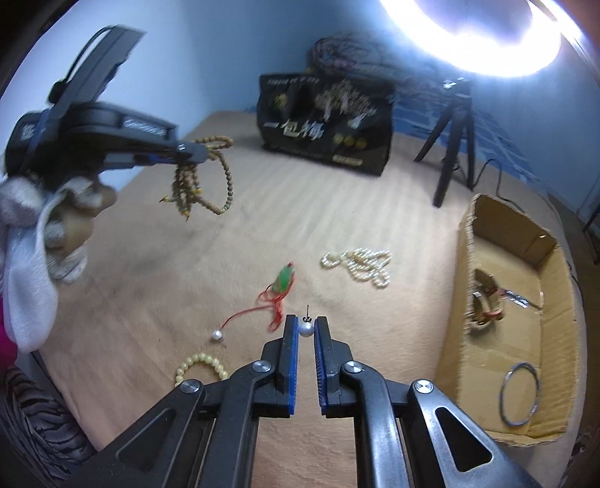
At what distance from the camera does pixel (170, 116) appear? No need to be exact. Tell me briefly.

The camera sees pixel (170, 116) at a depth of 44 cm.

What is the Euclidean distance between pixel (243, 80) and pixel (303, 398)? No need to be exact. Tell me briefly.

The 3D distance between pixel (243, 80) and pixel (303, 398) comes to 85 cm.

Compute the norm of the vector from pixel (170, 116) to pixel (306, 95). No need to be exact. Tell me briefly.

The actual distance between pixel (170, 116) and pixel (306, 95) is close to 38 cm.

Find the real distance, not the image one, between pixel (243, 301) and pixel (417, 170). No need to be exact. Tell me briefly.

Pixel (243, 301) and pixel (417, 170) sit about 36 cm from each other.

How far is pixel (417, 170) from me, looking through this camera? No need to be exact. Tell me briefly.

Relative to the camera, pixel (417, 170) sits at a depth of 35 cm.

